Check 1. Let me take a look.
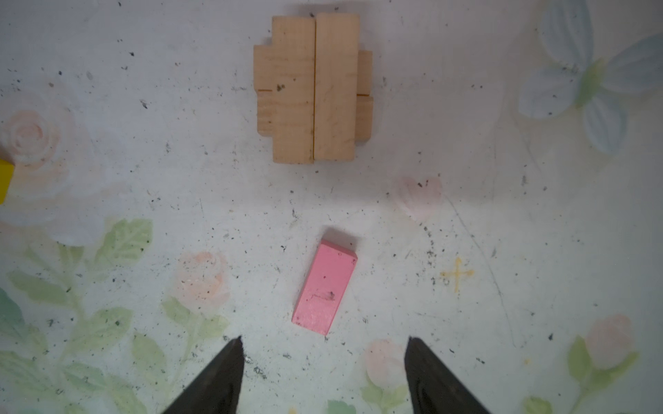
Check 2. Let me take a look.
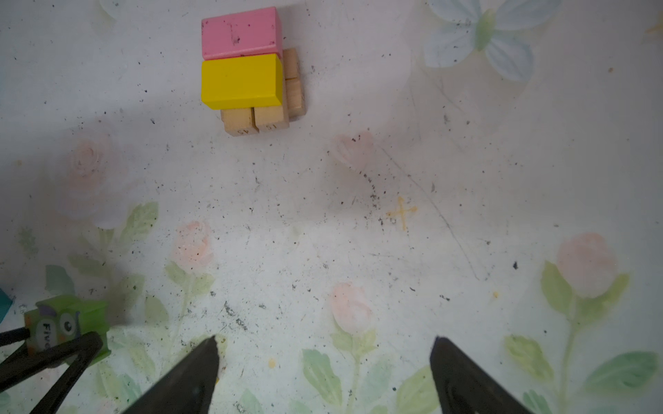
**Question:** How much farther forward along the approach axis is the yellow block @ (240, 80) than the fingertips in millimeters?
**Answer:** 137 mm

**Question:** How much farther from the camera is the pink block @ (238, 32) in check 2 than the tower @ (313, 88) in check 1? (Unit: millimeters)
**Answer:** 39 mm

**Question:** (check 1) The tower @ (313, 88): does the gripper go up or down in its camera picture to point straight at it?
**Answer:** Up

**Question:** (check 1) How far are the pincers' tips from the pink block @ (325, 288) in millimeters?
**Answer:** 72 mm

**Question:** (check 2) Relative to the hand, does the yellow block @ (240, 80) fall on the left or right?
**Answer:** Left

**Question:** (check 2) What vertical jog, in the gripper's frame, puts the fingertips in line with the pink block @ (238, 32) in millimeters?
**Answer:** Up by 126 mm

